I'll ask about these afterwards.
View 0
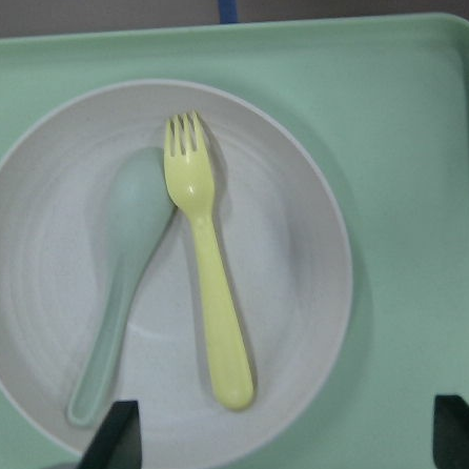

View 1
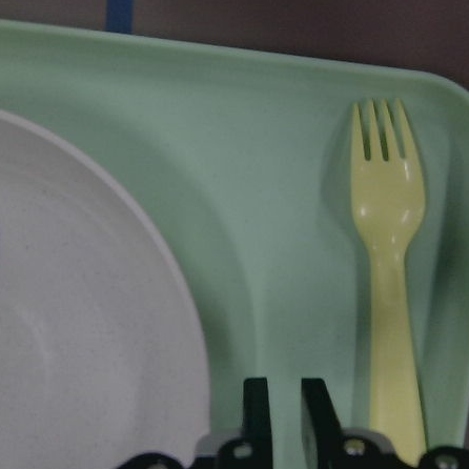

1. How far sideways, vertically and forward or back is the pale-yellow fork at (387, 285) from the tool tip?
right: 39 mm, up: 37 mm, forward: 23 mm
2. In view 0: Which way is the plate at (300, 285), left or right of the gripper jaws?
right
